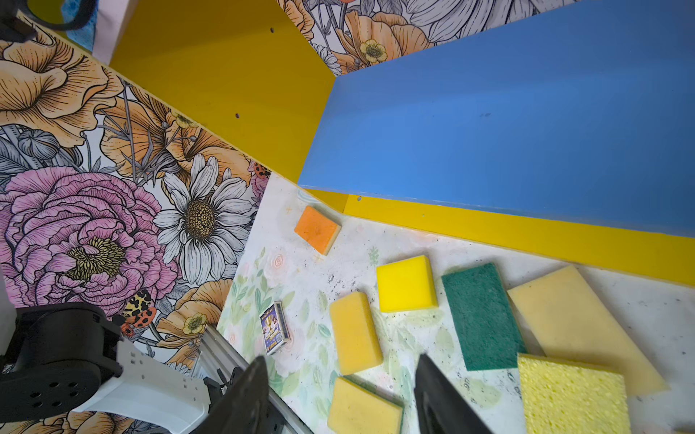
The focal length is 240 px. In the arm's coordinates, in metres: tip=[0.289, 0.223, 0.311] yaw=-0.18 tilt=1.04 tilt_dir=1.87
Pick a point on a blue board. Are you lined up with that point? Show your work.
Blue board: at (508, 124)
Going straight down, the gripper lands at: (477, 349)
Gap right in the image ≈ 0.087 m
Gap up in the image ≈ 0.189 m
Image right, in the arm's axes = (cos(yaw), sin(yaw)) = (cos(-0.18), sin(-0.18)) = (0.984, -0.179)
Image up, in the arm's axes = (-sin(yaw), cos(yaw)) = (0.179, 0.984)
Move = gap right × image right + gap up × image up = 0.087 × (0.984, -0.179) + 0.189 × (0.179, 0.984) = (0.119, 0.170) m
Target = tip + move = (0.289, 0.223) + (0.119, 0.170) = (0.408, 0.393) m
Distance to move = √(0.119² + 0.170²) = 0.208 m
Lined up (within 0.02 m)? 0.208 ≥ 0.02, so no
